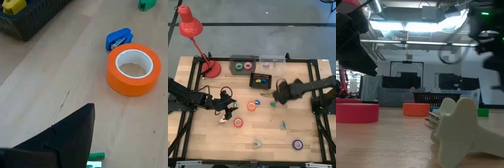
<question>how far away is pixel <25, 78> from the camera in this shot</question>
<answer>0.240 m</answer>
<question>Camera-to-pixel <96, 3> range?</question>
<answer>0.313 m</answer>
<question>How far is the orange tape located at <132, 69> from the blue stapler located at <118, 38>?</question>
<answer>0.046 m</answer>
